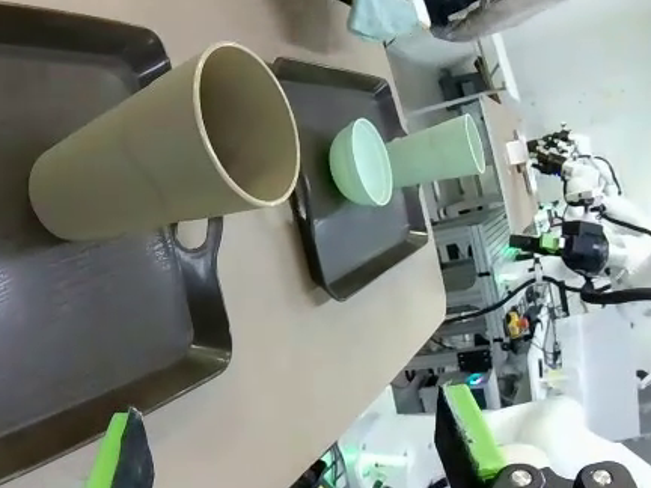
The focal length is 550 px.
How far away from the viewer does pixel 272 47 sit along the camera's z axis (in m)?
0.732

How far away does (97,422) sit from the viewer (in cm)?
34.8

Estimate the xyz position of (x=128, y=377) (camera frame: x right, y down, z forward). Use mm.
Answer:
(-152, 107, 402)

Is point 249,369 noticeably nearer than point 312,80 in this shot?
Yes

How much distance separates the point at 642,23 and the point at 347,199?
3.919m

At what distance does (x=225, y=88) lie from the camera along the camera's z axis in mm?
313

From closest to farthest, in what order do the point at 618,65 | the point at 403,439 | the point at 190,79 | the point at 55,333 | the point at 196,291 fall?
the point at 190,79
the point at 55,333
the point at 196,291
the point at 403,439
the point at 618,65

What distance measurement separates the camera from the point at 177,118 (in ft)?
0.827

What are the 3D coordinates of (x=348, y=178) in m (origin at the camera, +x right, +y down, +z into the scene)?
(0.030, -0.081, 0.677)

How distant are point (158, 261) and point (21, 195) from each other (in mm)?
151

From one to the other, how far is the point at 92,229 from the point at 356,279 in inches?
16.63

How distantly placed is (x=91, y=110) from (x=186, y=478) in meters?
0.316

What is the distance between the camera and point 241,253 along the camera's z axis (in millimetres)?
548

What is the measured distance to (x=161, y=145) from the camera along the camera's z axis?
26.0 centimetres

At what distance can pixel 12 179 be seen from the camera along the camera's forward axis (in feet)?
1.074

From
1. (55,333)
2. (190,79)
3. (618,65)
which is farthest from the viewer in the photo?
(618,65)

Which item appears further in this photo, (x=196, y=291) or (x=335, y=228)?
(x=335, y=228)

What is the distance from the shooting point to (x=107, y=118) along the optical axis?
0.292 meters

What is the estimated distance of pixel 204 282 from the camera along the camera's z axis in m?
0.471

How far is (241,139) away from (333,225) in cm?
37.4

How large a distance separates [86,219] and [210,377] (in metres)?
0.183

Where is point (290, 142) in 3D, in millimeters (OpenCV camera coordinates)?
(-20, -60, 318)

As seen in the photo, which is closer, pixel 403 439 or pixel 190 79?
pixel 190 79
